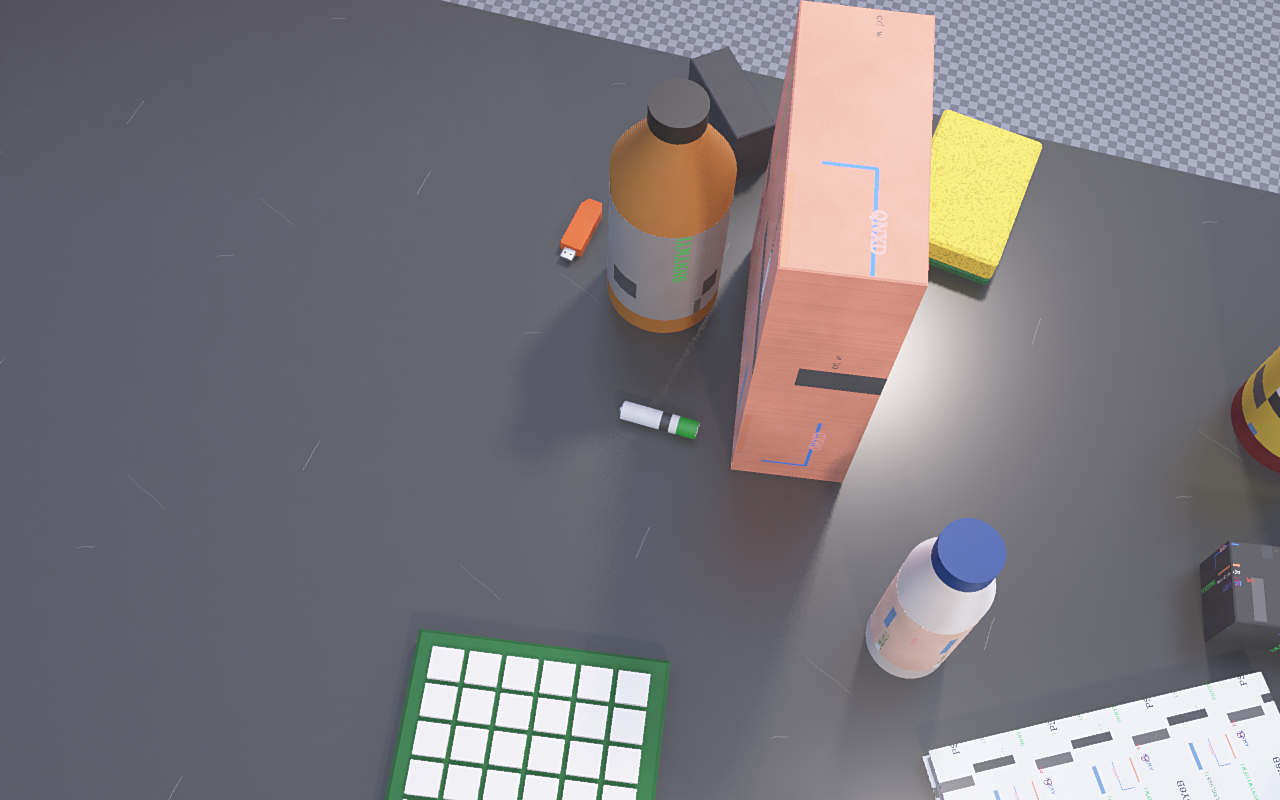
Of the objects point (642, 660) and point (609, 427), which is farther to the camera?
point (609, 427)

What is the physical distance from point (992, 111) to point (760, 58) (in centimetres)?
31.9

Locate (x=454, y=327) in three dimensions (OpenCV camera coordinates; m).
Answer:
(-0.108, -0.042, 0.783)

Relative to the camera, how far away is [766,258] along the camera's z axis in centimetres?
64.6

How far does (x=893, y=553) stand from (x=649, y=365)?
0.17 m

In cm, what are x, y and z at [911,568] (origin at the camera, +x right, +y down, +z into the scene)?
(12.5, 7.7, 61.9)

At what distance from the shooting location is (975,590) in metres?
0.59

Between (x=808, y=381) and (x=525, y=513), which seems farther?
(x=525, y=513)

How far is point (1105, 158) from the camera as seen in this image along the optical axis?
33.51 inches

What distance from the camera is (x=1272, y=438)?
0.74 meters

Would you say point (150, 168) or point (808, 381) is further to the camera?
point (150, 168)

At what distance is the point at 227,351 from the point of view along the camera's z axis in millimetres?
772

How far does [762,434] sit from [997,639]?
6.51 inches

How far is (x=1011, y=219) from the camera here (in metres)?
0.80

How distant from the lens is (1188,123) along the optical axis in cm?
180.7

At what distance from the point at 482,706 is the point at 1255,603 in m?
0.39

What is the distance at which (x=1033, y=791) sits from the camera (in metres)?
0.66
